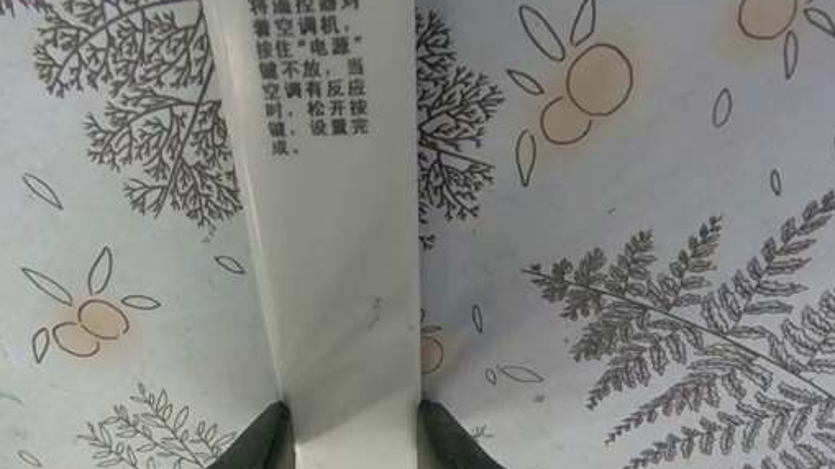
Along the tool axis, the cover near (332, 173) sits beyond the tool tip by 0.9 centimetres.
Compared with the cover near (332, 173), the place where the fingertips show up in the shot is lower.
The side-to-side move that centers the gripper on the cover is 0.3 centimetres left.
